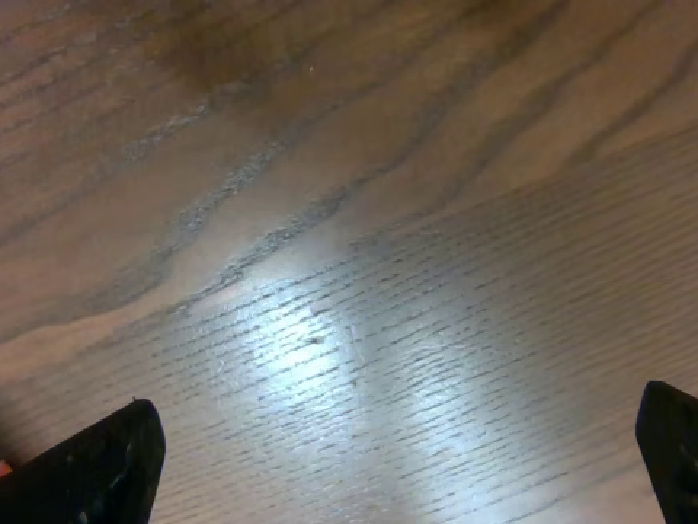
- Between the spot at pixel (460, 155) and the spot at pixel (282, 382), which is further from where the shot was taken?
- the spot at pixel (282, 382)
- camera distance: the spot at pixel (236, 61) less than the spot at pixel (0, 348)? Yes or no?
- yes
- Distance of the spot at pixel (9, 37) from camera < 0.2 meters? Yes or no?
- yes
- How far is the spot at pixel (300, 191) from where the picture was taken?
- about 0.159 meters
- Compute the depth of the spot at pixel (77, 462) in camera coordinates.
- about 0.075 meters
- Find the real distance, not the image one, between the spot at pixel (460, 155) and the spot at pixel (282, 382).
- about 0.110 meters
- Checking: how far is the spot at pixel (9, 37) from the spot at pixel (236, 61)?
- about 0.063 meters
